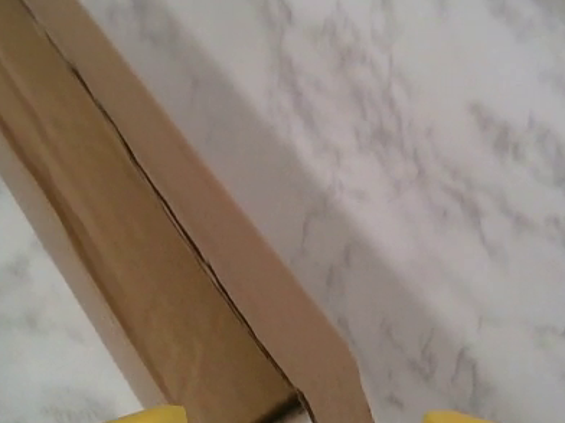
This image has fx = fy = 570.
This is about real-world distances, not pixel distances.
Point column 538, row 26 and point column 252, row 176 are 13.0 inches apart.
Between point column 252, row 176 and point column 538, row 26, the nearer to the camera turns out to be point column 252, row 176.
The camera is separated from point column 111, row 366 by 13.3 inches.
